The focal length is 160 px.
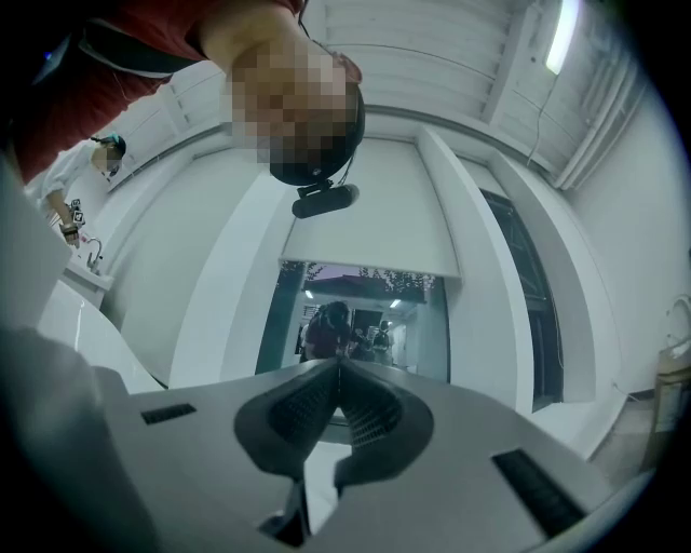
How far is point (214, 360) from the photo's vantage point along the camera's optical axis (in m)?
0.345

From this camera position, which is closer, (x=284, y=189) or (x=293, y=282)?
(x=284, y=189)

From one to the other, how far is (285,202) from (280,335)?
0.654 metres

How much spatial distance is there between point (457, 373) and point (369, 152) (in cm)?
149.5

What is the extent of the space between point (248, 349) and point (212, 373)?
152 mm

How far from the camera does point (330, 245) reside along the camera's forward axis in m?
0.670

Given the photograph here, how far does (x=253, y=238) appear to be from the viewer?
1.672 feet

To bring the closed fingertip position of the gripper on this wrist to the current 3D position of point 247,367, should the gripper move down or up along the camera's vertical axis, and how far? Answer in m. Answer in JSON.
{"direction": "down", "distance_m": 0.255}

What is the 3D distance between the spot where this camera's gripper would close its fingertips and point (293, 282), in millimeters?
823

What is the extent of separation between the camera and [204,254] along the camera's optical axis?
2.370 feet

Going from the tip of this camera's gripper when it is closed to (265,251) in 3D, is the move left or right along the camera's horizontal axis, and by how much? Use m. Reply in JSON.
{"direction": "left", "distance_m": 0.264}

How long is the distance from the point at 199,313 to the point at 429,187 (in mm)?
1282

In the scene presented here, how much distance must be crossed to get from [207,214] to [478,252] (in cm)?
149.3

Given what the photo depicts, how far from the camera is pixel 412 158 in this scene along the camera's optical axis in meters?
1.058

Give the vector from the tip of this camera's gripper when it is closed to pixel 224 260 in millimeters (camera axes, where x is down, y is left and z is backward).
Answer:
(-108, 387, -365)

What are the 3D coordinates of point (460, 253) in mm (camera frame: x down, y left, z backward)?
(-109, -532, -638)

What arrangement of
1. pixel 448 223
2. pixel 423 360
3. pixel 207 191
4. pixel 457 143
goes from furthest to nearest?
pixel 457 143
pixel 207 191
pixel 423 360
pixel 448 223

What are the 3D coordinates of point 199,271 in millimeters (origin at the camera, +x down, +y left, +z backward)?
(-30, 738, -681)

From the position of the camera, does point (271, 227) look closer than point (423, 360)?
Yes

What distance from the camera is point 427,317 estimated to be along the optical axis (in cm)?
89.2

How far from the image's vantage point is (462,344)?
558 mm

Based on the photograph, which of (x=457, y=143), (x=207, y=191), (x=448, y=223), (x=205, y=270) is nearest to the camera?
(x=205, y=270)

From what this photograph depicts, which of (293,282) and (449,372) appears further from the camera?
(293,282)

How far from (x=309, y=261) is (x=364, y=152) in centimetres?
104.1

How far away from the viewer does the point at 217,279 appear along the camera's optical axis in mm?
444

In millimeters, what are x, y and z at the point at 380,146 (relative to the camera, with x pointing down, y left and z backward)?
(-1111, -323, -1145)

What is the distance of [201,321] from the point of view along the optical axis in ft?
1.264
